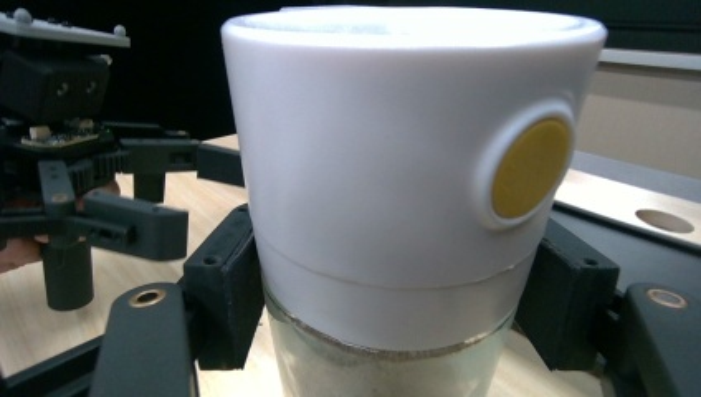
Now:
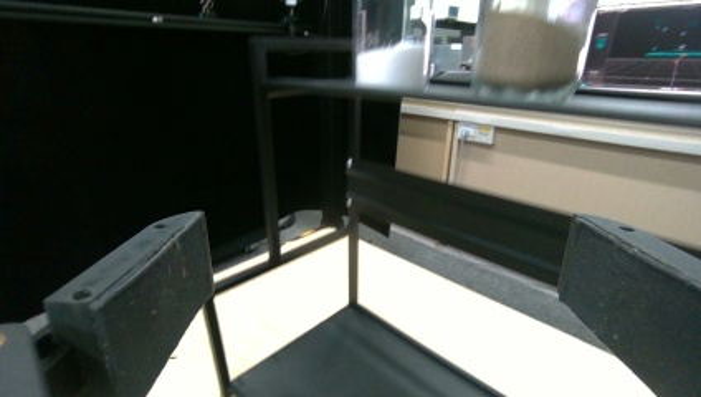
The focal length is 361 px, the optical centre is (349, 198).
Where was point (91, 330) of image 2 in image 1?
on the gripper
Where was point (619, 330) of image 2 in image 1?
on the gripper
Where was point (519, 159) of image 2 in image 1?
hidden
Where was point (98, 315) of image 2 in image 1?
on the gripper
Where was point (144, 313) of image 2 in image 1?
on the gripper
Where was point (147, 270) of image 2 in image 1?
on the gripper
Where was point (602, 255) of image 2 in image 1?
on the gripper
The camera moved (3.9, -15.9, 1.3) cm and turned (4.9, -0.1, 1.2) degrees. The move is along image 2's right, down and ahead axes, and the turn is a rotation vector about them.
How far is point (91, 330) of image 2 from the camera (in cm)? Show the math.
In image 1: it moves with the camera, so can't triangulate
Depth by eye ≈ 5.6 cm
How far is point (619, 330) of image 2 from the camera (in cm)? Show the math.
In image 1: it moves with the camera, so can't triangulate
Depth by eye ≈ 7.6 cm
